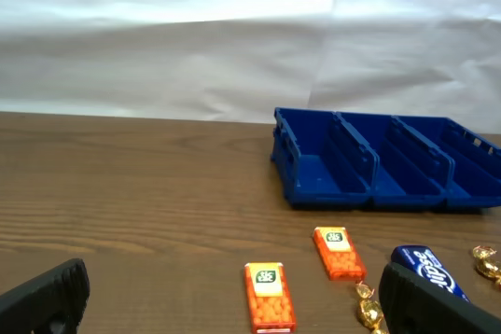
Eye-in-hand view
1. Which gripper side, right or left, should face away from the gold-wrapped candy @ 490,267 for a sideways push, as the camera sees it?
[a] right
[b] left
[b]
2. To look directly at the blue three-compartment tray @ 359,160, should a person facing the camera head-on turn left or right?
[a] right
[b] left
[b]
